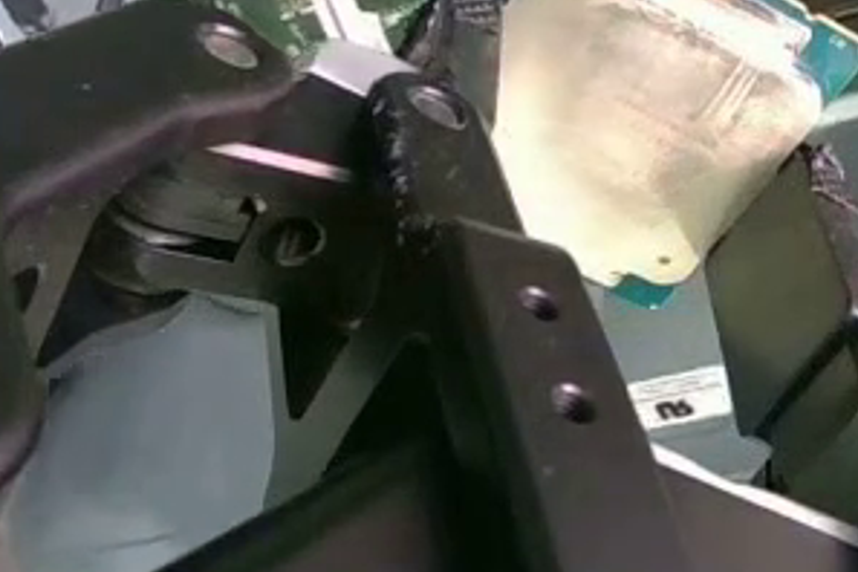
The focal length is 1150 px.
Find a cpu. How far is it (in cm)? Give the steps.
Position in the image: (642, 119)
Edge pixels: (500, 30), (766, 181)
Size in pixels = sqrt((766 - 500)^2 + (181 - 30)^2) = 306 px
Physical size: about 4.1 cm
Distance = focal length * physical size / size in pixels = 1150 * 4.1 / 306 = 15.4 cm
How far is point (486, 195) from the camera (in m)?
0.104
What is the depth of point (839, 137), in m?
0.346
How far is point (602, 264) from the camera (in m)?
0.161
